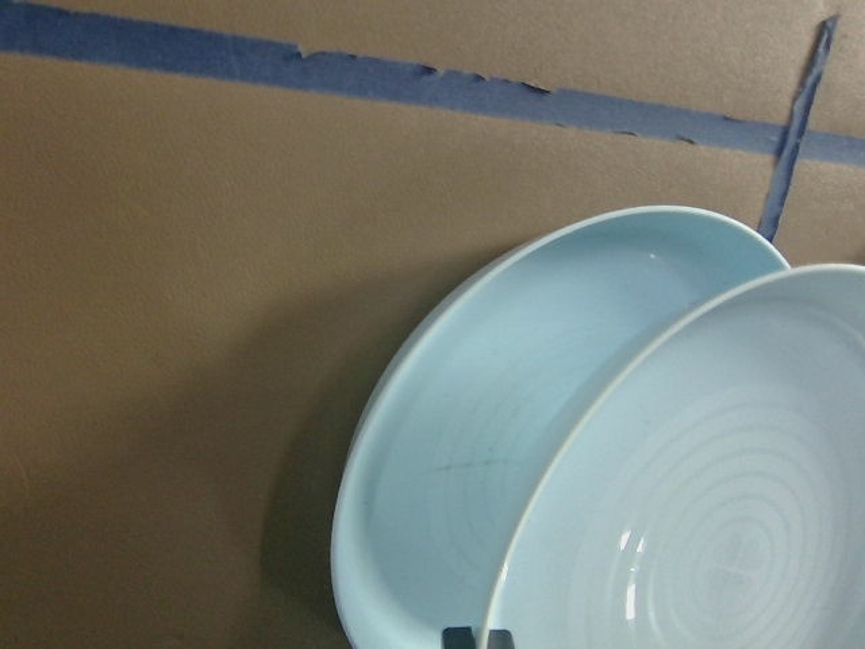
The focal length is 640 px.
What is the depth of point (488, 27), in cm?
16.3
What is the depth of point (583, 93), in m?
0.179
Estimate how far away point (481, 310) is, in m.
0.183
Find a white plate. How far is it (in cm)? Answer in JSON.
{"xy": [473, 409], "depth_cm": 19.4}
